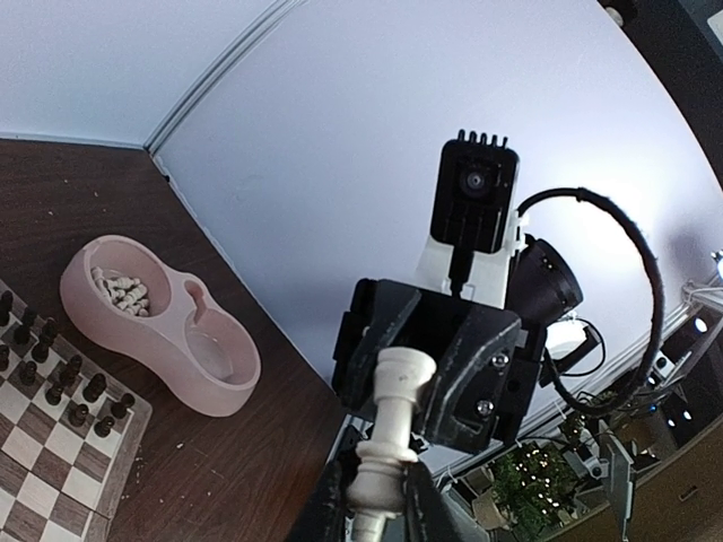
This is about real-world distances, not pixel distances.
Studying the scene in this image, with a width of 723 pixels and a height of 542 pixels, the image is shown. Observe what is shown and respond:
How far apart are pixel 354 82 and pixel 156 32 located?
389 millimetres

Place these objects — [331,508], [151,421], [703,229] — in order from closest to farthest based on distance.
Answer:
[331,508] < [151,421] < [703,229]

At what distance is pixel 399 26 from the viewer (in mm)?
639

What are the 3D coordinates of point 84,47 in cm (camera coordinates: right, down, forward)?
(-44.3, -36.1, 39.3)

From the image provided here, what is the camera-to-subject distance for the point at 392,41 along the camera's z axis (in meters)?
0.647

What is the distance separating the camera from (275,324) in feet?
2.380

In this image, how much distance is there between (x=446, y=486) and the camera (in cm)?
78.6

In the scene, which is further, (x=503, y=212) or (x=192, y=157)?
(x=192, y=157)

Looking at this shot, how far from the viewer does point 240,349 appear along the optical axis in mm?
531

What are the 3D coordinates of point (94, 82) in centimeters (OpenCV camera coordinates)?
(-47.3, -33.9, 46.8)

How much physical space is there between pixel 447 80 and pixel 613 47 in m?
0.374

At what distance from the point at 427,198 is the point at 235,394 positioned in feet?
1.571

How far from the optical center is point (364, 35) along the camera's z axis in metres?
0.653

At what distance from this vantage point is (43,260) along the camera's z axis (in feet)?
1.137

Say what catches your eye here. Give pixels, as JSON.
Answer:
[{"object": "pink bowl", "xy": [216, 378]}]

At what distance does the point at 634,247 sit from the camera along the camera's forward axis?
643mm

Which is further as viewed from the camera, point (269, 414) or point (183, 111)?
point (183, 111)

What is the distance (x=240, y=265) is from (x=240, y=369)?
32.6cm
